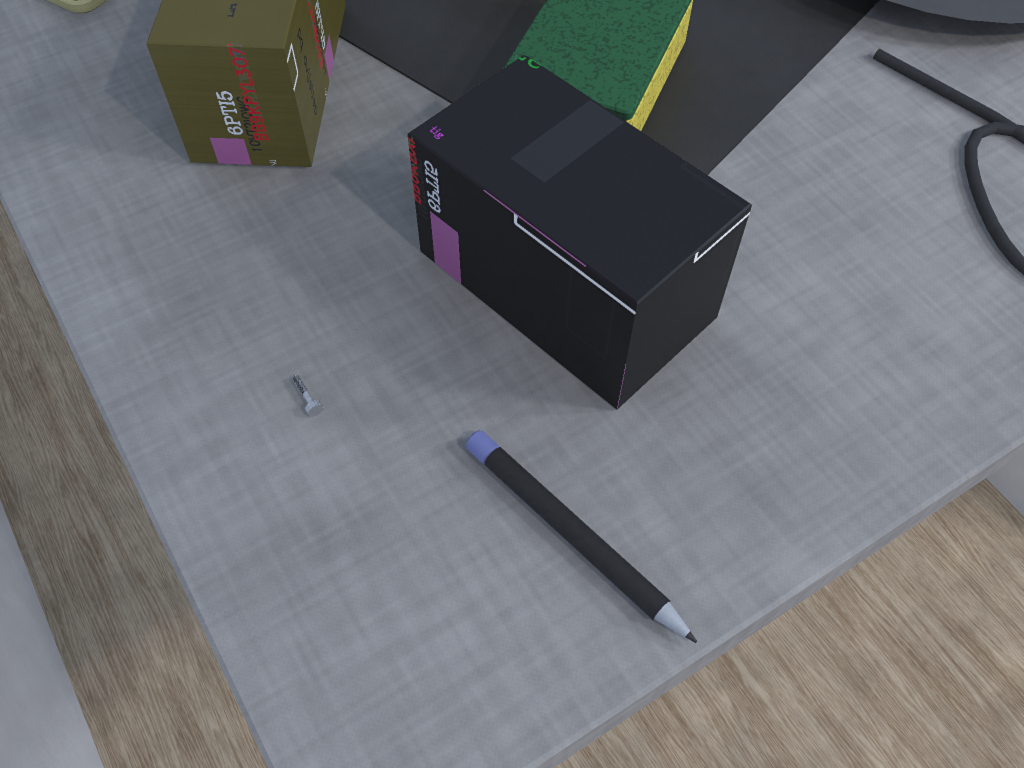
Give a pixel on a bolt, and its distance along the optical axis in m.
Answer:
(311,403), 0.409 m

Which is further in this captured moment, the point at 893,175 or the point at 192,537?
the point at 893,175

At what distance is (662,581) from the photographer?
0.38 meters

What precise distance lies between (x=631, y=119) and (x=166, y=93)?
21.6 centimetres

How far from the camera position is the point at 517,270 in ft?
1.32

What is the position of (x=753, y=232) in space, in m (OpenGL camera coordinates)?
(0.115, 0.072, -0.470)

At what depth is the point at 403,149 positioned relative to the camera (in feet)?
1.63

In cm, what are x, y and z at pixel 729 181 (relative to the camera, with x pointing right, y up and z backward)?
(10.8, 10.0, -48.7)

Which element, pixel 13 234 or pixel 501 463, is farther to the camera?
pixel 13 234

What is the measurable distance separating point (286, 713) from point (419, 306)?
184mm

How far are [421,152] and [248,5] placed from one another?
0.12m

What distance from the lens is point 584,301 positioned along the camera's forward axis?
1.244 ft

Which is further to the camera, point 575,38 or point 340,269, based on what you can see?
point 575,38

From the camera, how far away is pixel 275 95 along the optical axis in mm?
449

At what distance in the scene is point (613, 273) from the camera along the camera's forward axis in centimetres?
36.0

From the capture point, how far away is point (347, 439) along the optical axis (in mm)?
409

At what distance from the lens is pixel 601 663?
360 mm

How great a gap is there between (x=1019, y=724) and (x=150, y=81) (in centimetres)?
105.9
